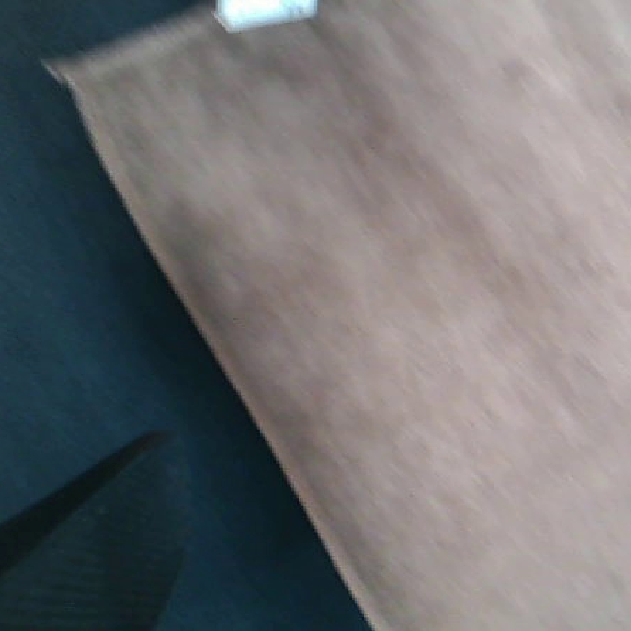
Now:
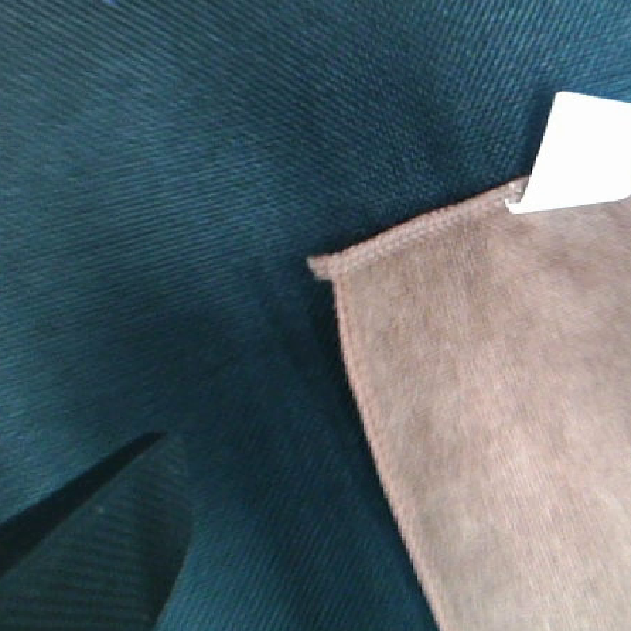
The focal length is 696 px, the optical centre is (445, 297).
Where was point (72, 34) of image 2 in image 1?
out of view
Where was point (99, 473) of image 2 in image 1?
on the gripper
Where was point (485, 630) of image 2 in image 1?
[263, 374]
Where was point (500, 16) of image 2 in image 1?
out of view
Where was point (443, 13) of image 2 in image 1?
out of view
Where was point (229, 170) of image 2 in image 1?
out of view
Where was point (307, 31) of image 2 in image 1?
out of view
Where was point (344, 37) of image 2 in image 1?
out of view
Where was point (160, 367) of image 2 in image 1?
out of view
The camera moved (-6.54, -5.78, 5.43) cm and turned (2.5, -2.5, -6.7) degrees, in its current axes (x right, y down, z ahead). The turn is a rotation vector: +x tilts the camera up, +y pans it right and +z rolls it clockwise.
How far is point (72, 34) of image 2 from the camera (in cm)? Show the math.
Match in image 1: out of view, so can't triangulate
Depth by eye ≈ 15.9 cm
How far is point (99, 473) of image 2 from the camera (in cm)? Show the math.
Match in image 1: it moves with the camera, so can't triangulate
Depth by eye ≈ 9.9 cm
